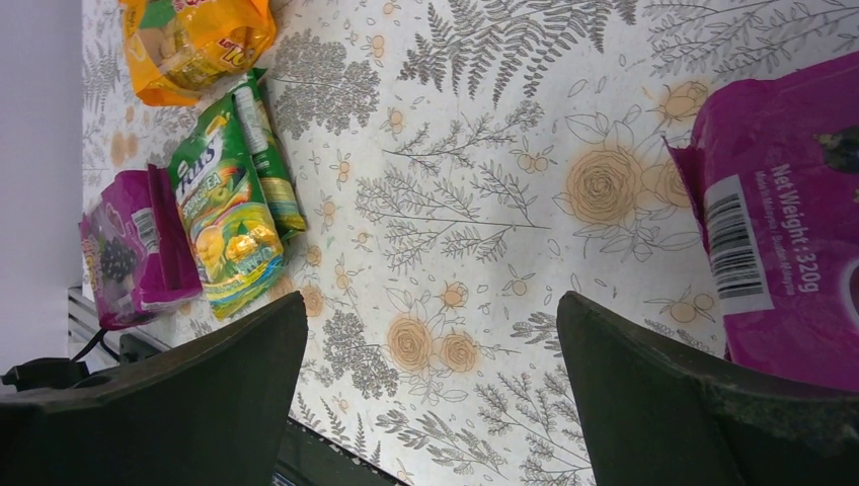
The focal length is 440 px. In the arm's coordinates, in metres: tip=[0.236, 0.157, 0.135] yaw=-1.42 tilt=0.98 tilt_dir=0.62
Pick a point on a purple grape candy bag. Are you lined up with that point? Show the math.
Purple grape candy bag: at (768, 164)
Spot straight below the gripper: (558, 271)
Error right in the image ≈ 0.094 m
Error up in the image ≈ 0.045 m
Image right, in the arm's axes = (cos(yaw), sin(yaw)) = (cos(-1.42), sin(-1.42)) = (0.150, -0.989)
Image up, in the arm's axes = (-sin(yaw), cos(yaw)) = (0.989, 0.150)
Move = error right × image right + error up × image up = 0.094 × (0.150, -0.989) + 0.045 × (0.989, 0.150) = (0.059, -0.086) m
Target = tip + move = (0.236, 0.157) + (0.059, -0.086) = (0.295, 0.071) m
Length of the move = √(0.059² + (-0.086)²) = 0.104 m
Lined up (within 0.02 m)? 0.104 ≥ 0.02, so no
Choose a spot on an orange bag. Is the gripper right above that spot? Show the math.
Orange bag: at (198, 41)
Spot straight below the gripper: (558, 271)
Error right in the image ≈ -0.280 m
Error up in the image ≈ 0.181 m
Image right, in the arm's axes = (cos(yaw), sin(yaw)) = (cos(-1.42), sin(-1.42)) = (0.150, -0.989)
Image up, in the arm's axes = (-sin(yaw), cos(yaw)) = (0.989, 0.150)
Move = error right × image right + error up × image up = -0.280 × (0.150, -0.989) + 0.181 × (0.989, 0.150) = (0.137, 0.304) m
Target = tip + move = (0.236, 0.157) + (0.137, 0.304) = (0.373, 0.461) m
Length of the move = √(0.137² + 0.304²) = 0.333 m
Lined up (within 0.02 m)? 0.333 ≥ 0.02, so no
